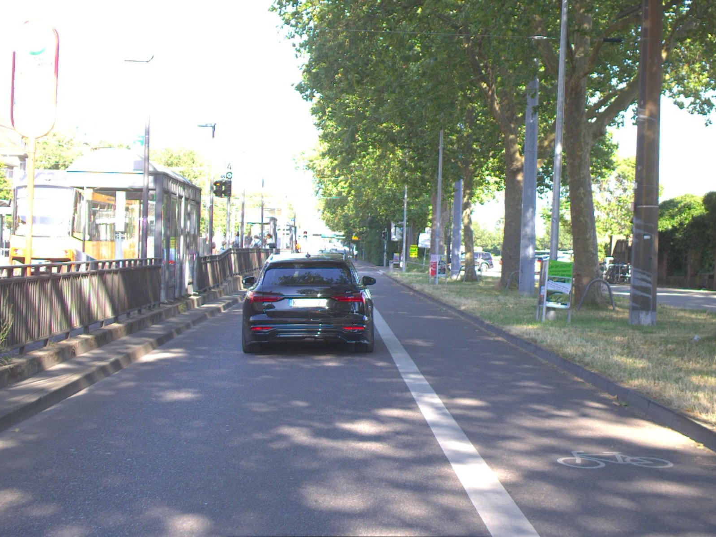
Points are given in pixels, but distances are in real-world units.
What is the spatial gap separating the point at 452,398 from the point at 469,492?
5.85m

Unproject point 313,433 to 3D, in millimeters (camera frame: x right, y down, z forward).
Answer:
(-364, 1321, 12374)

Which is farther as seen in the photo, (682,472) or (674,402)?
(674,402)

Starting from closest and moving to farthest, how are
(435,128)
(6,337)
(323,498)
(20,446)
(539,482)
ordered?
(323,498) < (539,482) < (20,446) < (6,337) < (435,128)

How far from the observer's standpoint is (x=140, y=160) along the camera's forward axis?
95.6ft

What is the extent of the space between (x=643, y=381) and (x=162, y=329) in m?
11.1

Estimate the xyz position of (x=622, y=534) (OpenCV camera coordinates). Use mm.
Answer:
(1396, 1391, 8107)

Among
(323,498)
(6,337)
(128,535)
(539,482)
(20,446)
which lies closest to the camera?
(128,535)

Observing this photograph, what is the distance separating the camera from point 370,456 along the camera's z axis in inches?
439

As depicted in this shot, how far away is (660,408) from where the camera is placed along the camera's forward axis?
13.8 meters

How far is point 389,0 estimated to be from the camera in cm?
3898

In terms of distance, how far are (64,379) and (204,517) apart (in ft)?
24.6

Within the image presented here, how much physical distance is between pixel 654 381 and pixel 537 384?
175 centimetres

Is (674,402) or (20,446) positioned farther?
(674,402)

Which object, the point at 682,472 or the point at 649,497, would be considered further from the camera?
the point at 682,472

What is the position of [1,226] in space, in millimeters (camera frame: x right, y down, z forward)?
(-3557, -417, 15247)

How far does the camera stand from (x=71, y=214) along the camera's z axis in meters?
53.4

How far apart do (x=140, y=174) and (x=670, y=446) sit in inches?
743

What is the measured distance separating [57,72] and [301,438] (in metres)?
7.58

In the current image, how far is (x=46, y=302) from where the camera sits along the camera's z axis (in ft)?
54.9

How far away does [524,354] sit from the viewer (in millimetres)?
21754

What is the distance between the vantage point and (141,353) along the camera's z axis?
20027mm

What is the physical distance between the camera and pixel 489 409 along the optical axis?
14420mm
